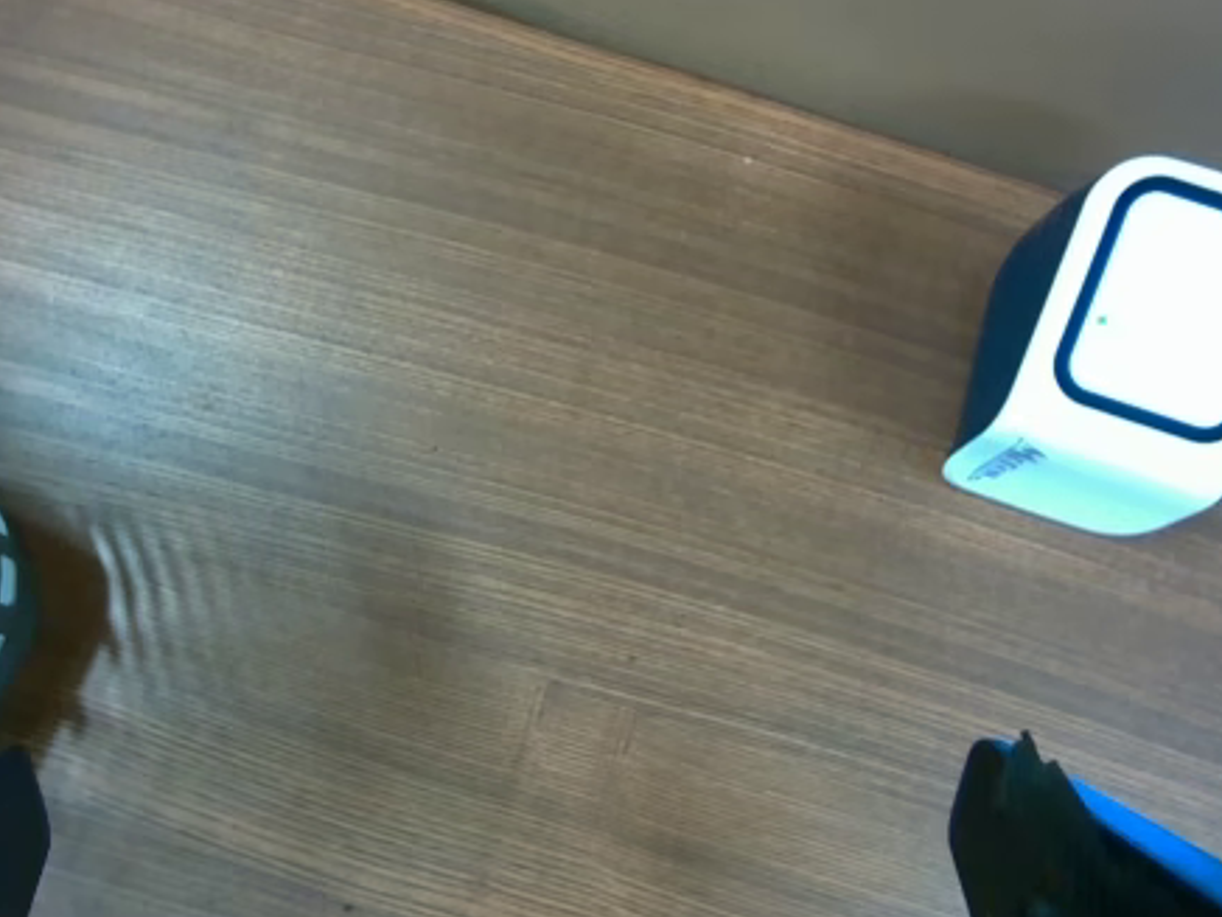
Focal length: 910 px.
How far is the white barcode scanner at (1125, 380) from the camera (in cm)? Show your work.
Real size: about 14.0 cm
Opposite edges: (1078, 524), (1198, 165)
Size in pixels = sqrt((1198 - 1078)^2 + (524 - 165)^2) = 379 px
Depth = focal length * real size / size in pixels = 910 * 14.0 / 379 = 33.6 cm
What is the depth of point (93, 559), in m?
0.37
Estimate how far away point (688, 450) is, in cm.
38.6
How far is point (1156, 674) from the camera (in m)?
0.37
